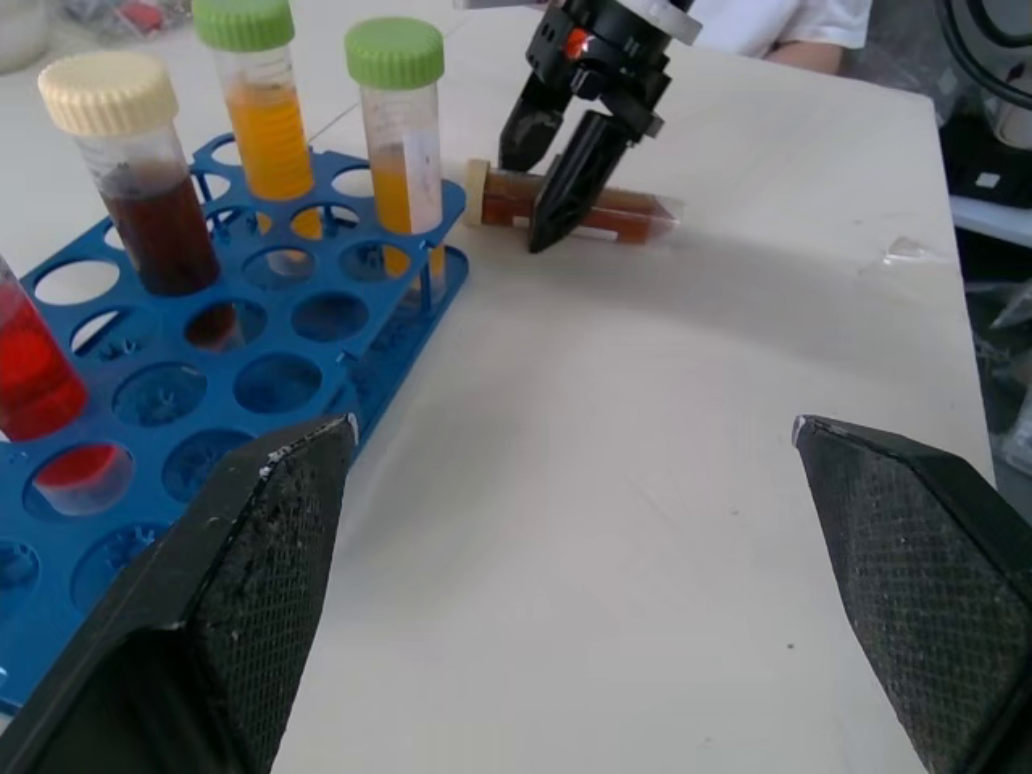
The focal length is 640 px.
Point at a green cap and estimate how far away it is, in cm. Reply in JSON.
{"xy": [395, 55], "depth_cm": 22.1}
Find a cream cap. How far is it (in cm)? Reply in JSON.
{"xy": [105, 92], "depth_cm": 18.3}
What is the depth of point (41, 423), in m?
0.19
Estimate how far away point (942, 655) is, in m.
0.07
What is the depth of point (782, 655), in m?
0.21
